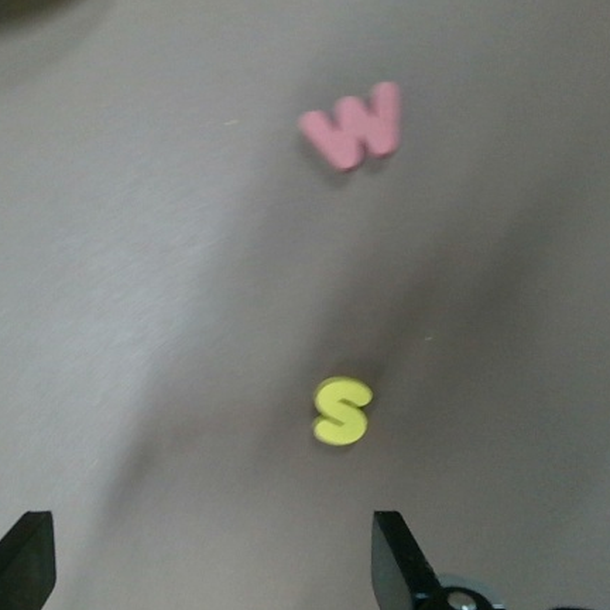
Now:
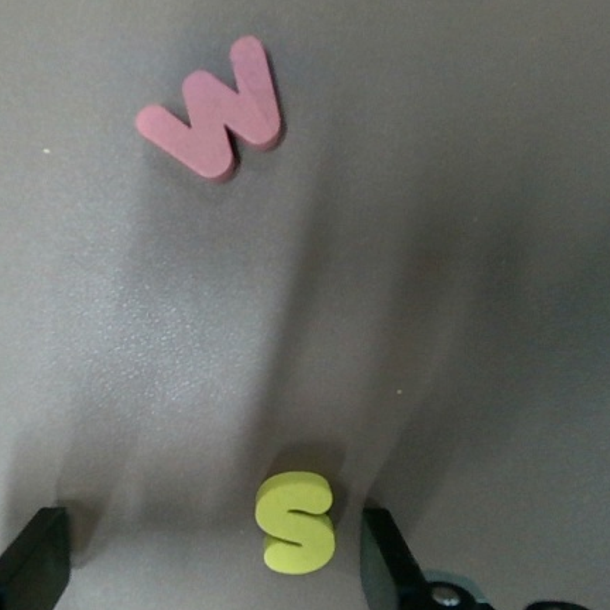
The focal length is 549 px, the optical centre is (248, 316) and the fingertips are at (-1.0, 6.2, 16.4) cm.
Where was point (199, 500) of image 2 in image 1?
[269, 393]
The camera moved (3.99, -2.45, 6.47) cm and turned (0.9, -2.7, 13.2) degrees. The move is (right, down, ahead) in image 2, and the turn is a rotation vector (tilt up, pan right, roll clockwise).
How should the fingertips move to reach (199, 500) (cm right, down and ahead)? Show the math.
In image 1: (269, 393)
Lens distortion: small
With the camera's turn undone = (269, 393) rotated by (-0.9, 2.7, -13.2) degrees = (313, 392)
Parallax in x = 313 - 199 = 114 px
Pixels from centre = 313 - 248 = 65 px
Depth = (focal length · move right - pixels from centre · move ahead) / parallax = (549 · 3.99 - 65 · 6.47) / 114 = (2190.51 - 420.55) / 114 = 1769.96 / 114 = 15.5 cm
Right of the camera = (x - centre x) · depth / focal length = (199 - 248) · 15.5 / 549 = -1.4 cm
Down from the camera = (y - centre y) · depth / focal length = (500 - 316) · 15.5 / 549 = 5.2 cm
From the fingertips = (right, down, depth) - fingertips = (-1.4, 5.2, 15.5) - (-1.0, 6.2, 16.4) = (-0.4, -1.0, -0.9) cm
Between the fingers? maybe
